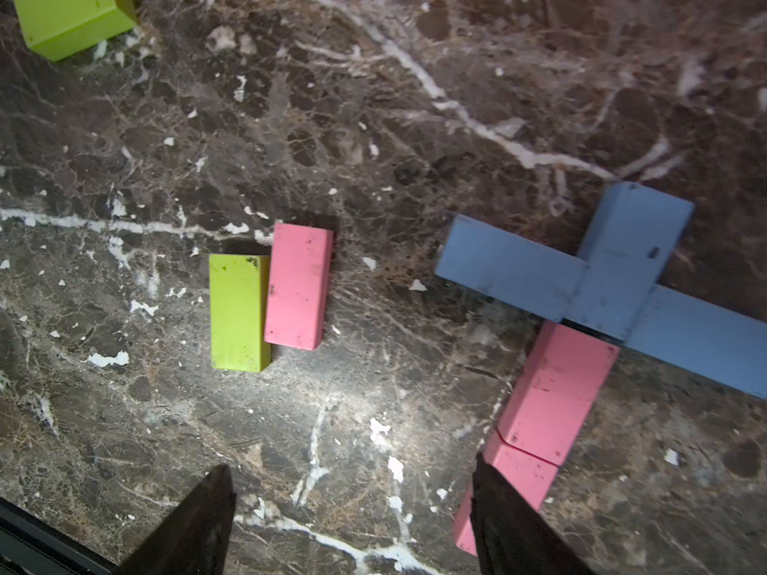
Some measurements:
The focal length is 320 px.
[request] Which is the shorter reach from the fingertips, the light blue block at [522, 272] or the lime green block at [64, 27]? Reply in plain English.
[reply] It's the light blue block that's closer.
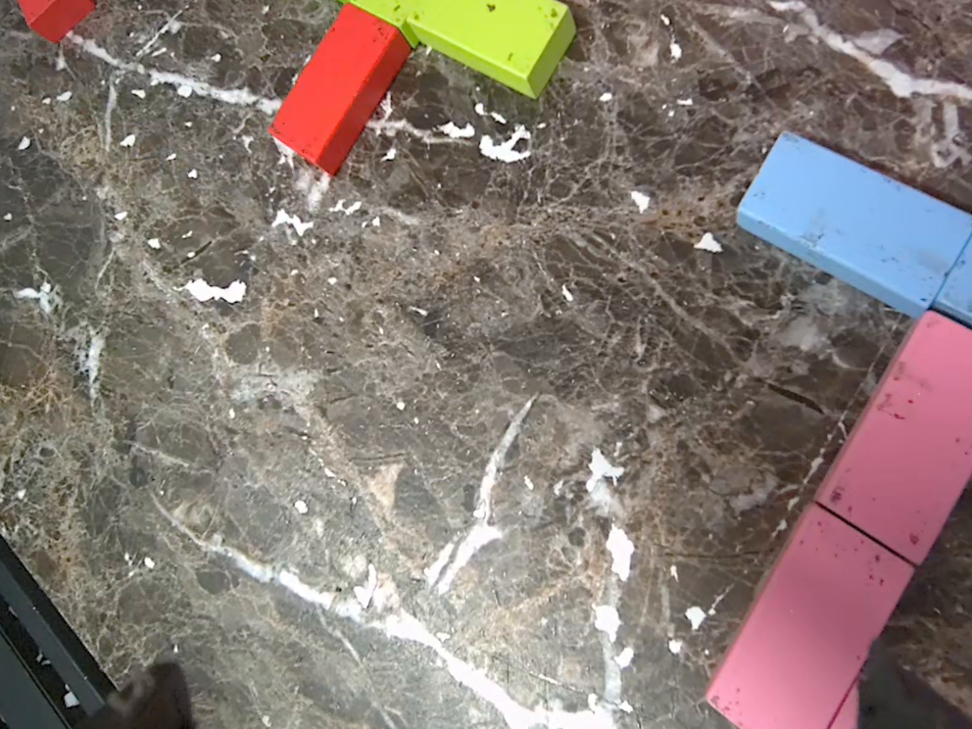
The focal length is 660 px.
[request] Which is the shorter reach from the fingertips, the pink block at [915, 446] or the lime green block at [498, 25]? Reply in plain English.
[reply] It's the pink block that's closer.
